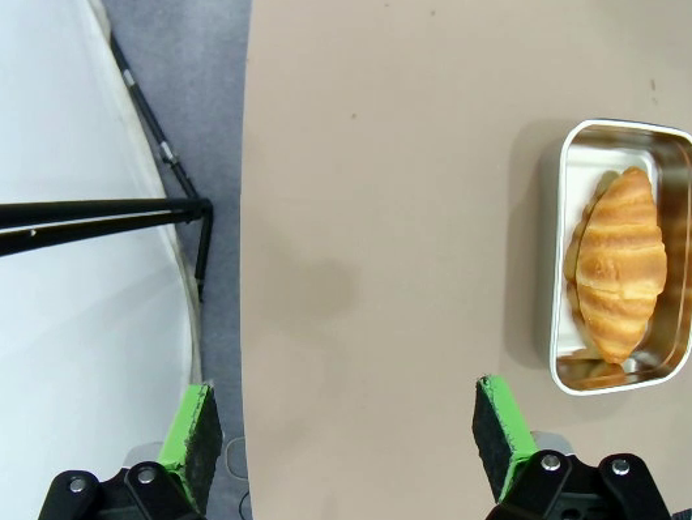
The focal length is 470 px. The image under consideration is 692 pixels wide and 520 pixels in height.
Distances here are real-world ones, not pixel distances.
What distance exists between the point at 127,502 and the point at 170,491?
0.013m

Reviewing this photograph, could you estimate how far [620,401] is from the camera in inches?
13.75

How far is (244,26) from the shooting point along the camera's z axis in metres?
1.081

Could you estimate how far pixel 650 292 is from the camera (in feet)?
0.933

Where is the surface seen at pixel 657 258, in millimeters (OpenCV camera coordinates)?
(217, -2, 282)

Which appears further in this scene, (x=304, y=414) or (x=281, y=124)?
(x=304, y=414)

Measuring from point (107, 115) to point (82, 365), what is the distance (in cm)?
63.2

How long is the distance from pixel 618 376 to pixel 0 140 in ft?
3.051

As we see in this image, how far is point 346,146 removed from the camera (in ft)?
1.057

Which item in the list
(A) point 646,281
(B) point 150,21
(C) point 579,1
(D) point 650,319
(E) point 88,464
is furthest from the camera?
(B) point 150,21

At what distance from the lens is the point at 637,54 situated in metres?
0.307

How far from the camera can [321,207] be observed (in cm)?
32.8

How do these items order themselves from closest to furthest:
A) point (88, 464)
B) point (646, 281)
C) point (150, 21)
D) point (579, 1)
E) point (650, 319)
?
point (646, 281)
point (579, 1)
point (650, 319)
point (88, 464)
point (150, 21)

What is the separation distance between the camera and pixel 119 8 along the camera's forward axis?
3.549ft

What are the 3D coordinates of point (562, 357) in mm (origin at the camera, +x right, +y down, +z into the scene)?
(170, 77, 343)

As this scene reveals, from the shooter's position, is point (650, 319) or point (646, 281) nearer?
point (646, 281)

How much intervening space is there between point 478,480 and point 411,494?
0.189 ft

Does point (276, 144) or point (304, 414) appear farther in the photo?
point (304, 414)

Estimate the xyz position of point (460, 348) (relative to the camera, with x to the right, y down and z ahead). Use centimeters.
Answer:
(8.5, 6.6, 34.3)

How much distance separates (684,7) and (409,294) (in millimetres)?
357

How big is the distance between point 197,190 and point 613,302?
104.1cm

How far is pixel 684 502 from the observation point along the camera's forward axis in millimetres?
367

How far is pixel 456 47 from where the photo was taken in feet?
1.021
